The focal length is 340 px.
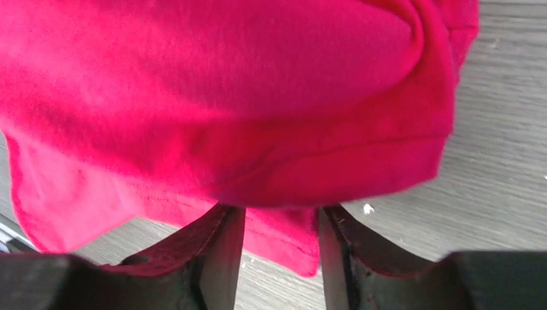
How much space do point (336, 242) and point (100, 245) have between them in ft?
1.001

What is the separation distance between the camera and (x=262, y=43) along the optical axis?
0.095 meters

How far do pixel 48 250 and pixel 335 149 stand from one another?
1.160 feet

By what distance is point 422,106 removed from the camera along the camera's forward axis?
0.350 feet

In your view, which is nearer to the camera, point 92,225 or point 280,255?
point 280,255

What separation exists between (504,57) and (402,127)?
42 millimetres

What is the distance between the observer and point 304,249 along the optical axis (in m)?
0.179

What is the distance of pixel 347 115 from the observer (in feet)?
0.352

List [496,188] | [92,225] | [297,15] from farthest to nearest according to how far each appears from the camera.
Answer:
[92,225], [496,188], [297,15]

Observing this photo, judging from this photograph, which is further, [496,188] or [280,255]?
[280,255]

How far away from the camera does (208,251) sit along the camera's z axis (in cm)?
8.2

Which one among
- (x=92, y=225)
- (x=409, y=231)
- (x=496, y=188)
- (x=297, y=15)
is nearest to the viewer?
(x=297, y=15)

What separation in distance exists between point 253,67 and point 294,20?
0.017 meters

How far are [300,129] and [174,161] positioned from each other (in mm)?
41

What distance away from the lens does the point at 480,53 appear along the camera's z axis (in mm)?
112

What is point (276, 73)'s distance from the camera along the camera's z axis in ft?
0.315

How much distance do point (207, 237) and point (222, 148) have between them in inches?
1.14

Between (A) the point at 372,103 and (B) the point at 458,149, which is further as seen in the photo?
(B) the point at 458,149

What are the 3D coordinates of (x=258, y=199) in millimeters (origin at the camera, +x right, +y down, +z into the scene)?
(-5, 16, 119)

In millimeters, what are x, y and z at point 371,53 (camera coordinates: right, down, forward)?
(29, -29, 97)

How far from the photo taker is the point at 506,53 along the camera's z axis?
10.8cm

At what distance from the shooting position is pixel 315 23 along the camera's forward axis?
9.4 cm

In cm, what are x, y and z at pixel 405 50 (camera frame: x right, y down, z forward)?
(4.0, -3.2, 10.1)
